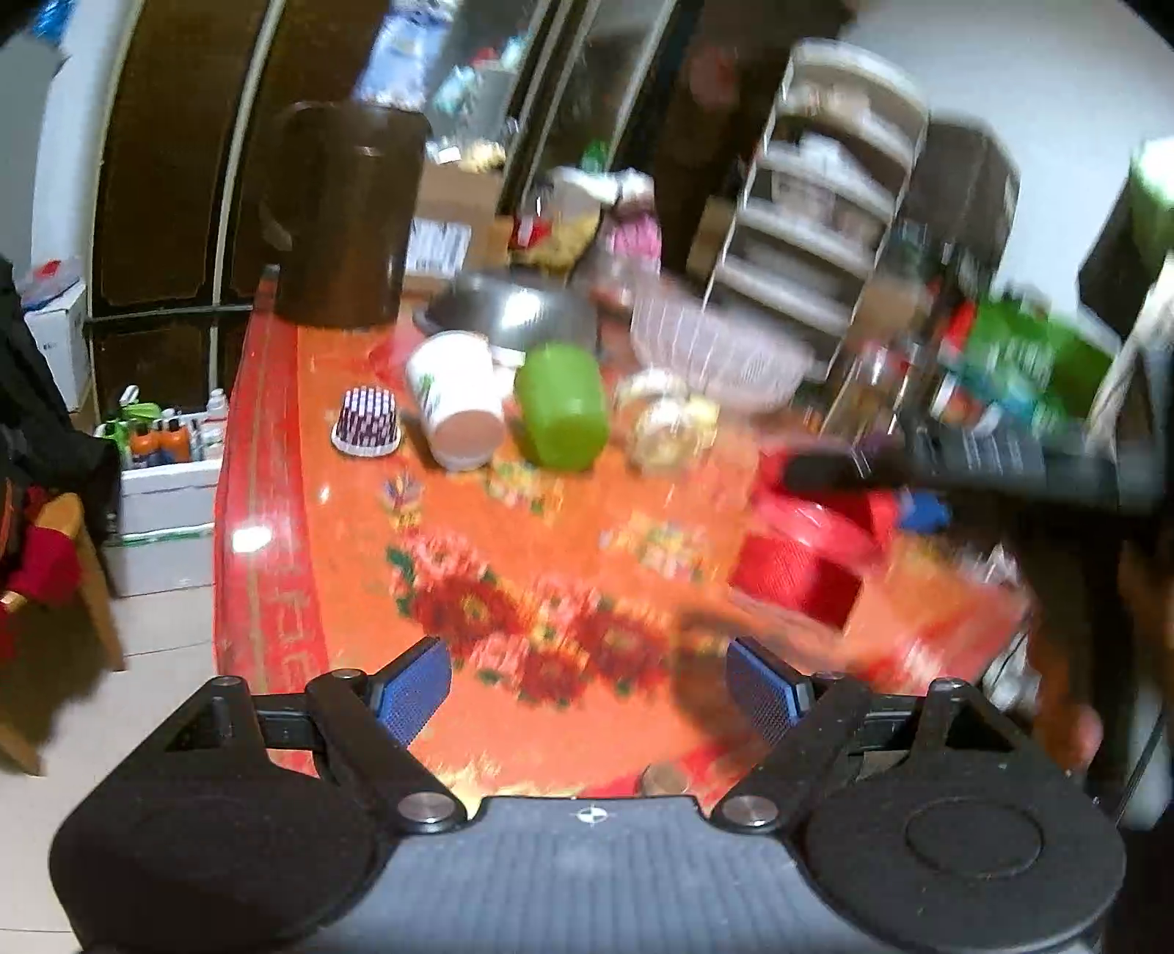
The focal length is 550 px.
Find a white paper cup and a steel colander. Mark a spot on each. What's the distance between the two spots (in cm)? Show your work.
White paper cup: at (455, 403), depth ≈ 33.1 cm
Steel colander: at (513, 308), depth ≈ 56.9 cm
Difference across the image ≈ 16.0 cm
Depth difference = 56.9 − 33.1 = 23.8 cm
Straight-line distance = √(difference across the image² + depth difference²) = √(16.0² + 23.8²) = 28.7 cm
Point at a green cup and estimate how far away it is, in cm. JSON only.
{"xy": [561, 411], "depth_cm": 37.1}
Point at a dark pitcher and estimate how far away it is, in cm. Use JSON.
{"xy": [337, 220], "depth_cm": 45.5}
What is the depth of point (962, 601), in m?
0.443
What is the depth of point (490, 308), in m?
0.565
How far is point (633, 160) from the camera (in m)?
1.169
